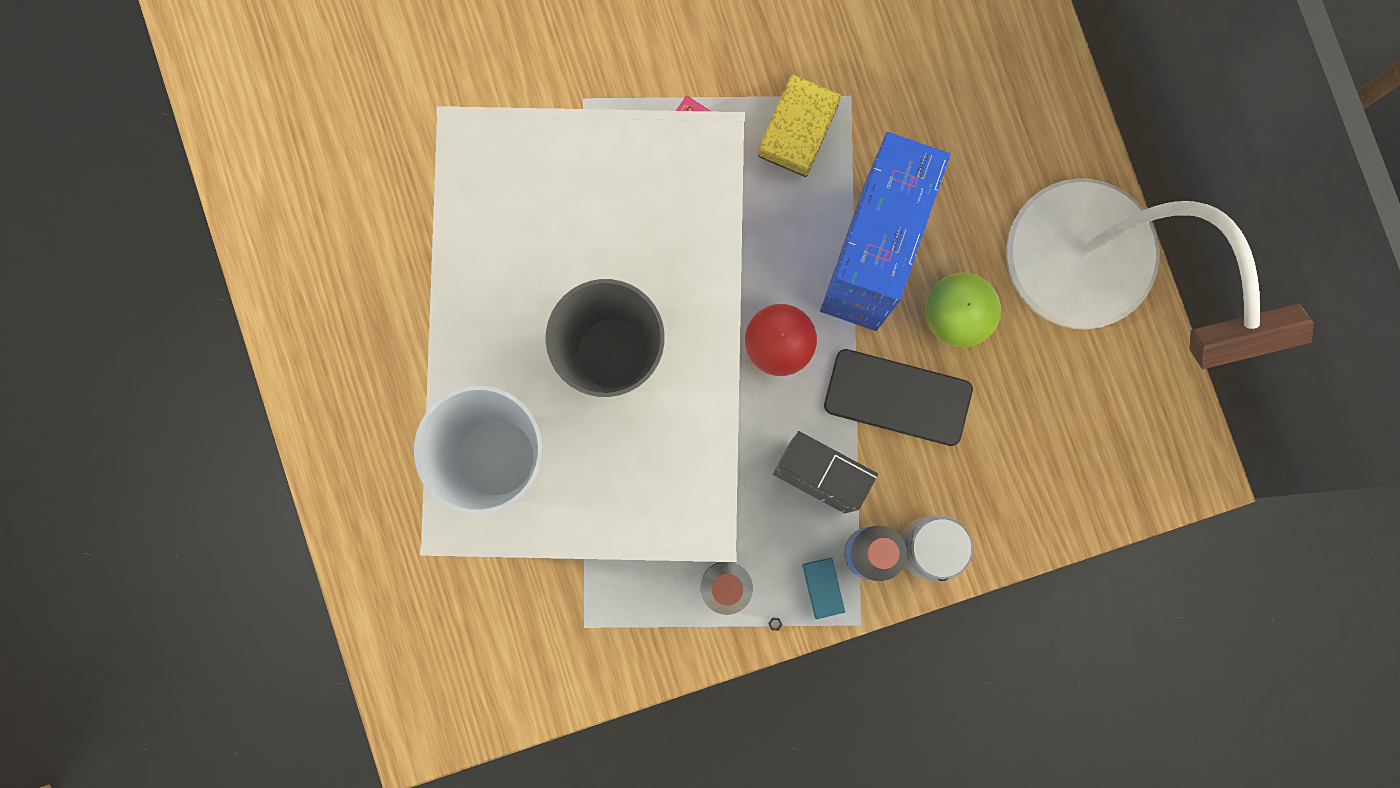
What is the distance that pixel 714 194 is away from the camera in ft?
4.09

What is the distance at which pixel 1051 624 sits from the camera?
96.70 inches

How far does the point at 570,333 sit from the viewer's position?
3.928 ft

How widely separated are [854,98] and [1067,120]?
22.9cm

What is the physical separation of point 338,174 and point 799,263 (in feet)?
1.65

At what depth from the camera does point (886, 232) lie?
1.52 metres

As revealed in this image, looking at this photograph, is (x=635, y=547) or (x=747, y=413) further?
(x=747, y=413)

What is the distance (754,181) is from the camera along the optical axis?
173.9 centimetres

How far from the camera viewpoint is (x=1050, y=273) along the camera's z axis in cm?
171.1

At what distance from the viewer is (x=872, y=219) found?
59.75 inches

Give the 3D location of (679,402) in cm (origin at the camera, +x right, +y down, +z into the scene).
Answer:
(-1.6, 0.6, 123.2)

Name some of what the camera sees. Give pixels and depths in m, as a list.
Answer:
- bottle [726, 588]: 1.539 m
- phone [898, 397]: 1.708 m

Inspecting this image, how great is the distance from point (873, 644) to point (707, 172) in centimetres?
134.9

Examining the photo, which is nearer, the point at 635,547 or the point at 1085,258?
the point at 635,547

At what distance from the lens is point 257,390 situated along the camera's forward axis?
8.187 feet

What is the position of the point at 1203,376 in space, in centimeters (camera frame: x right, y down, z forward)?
(53.1, -1.8, 171.8)

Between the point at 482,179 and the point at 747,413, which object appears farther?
the point at 747,413

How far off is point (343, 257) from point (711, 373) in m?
0.65
